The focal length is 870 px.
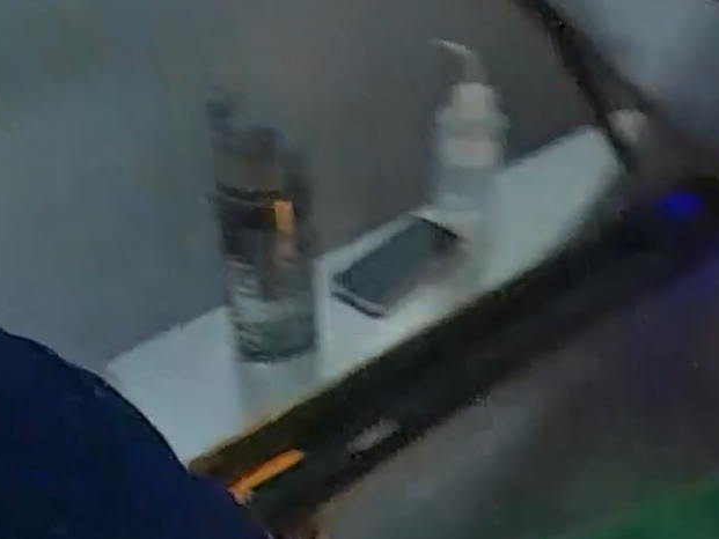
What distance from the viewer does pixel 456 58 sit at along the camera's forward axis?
970 mm

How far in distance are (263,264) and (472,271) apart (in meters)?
0.29

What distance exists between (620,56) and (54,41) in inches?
21.98

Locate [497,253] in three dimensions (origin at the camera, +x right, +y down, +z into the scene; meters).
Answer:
(0.162, -0.018, 1.015)

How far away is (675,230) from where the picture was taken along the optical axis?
116.4 cm

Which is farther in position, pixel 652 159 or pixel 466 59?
pixel 652 159

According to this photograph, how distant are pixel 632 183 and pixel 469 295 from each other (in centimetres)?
31.9

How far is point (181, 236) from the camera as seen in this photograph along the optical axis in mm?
812

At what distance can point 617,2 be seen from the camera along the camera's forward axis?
80.7 cm

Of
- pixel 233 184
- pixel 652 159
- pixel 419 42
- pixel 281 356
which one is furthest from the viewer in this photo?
pixel 652 159

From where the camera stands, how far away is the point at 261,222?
0.77 meters

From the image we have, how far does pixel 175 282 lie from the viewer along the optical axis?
84.7cm

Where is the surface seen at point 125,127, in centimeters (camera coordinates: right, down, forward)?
(-20.4, -12.4, 76.7)

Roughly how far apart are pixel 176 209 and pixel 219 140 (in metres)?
0.09

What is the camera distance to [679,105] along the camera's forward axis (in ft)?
3.24

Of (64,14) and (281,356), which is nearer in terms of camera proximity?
(64,14)

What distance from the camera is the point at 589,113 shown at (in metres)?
1.04

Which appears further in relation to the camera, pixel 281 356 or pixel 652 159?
pixel 652 159

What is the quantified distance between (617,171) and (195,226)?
575 millimetres

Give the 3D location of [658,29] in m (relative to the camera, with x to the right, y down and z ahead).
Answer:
(0.296, -0.238, 0.849)

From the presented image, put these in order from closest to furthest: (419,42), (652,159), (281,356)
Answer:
(281,356)
(419,42)
(652,159)

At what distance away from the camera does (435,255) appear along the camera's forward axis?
3.281 feet
